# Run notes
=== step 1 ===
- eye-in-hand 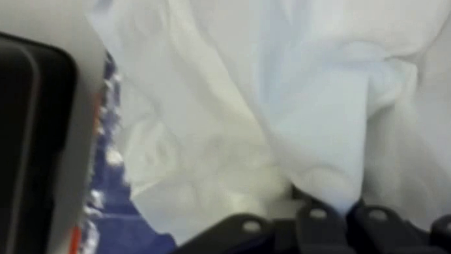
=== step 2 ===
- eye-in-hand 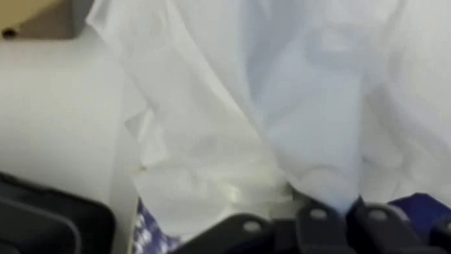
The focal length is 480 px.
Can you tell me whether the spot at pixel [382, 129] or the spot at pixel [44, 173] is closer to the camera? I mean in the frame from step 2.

the spot at pixel [382, 129]

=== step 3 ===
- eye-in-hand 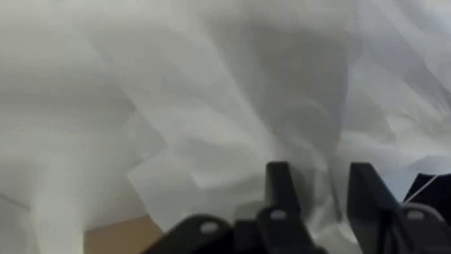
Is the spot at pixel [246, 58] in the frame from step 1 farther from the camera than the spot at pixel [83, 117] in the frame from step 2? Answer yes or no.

no

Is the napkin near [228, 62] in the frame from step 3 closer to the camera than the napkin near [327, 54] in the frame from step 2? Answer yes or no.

no

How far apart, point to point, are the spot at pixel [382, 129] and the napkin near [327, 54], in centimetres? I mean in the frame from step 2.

2.8 centimetres

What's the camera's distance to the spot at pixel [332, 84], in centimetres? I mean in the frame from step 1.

13.5 centimetres

